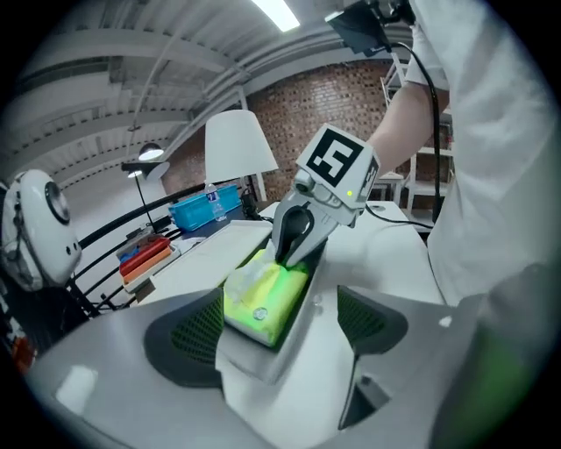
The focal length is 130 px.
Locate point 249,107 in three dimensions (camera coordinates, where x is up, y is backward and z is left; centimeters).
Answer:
(224.9, -203.2, 61.2)

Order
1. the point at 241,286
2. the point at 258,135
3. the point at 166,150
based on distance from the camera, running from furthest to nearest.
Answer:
1. the point at 166,150
2. the point at 258,135
3. the point at 241,286

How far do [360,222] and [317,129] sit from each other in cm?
207.2

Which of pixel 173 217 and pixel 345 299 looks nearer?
pixel 345 299

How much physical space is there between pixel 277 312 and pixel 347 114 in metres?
2.426

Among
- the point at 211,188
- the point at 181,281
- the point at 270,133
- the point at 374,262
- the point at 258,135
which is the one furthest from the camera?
the point at 270,133

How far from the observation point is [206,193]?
0.618m

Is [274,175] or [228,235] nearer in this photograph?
[228,235]

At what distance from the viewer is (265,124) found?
2.083 meters

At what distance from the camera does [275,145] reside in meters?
2.188

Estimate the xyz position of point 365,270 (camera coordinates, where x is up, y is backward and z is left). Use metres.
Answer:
(-0.091, -0.222, -0.162)

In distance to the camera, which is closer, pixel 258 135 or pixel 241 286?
pixel 241 286

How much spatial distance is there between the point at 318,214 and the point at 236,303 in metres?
0.153

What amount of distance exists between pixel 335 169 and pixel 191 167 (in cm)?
425.1

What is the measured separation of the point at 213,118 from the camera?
0.827 ft

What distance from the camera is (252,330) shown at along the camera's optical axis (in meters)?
0.114

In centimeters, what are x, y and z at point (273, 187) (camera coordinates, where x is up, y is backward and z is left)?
(72.2, -256.4, 15.9)

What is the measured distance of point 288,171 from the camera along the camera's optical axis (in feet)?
7.552

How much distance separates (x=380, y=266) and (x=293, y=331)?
8.53 inches

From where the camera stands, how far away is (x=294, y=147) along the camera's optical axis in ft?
6.812

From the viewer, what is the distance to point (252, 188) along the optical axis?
8.693 ft

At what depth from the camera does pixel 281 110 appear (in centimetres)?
187.0

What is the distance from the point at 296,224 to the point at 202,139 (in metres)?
3.709
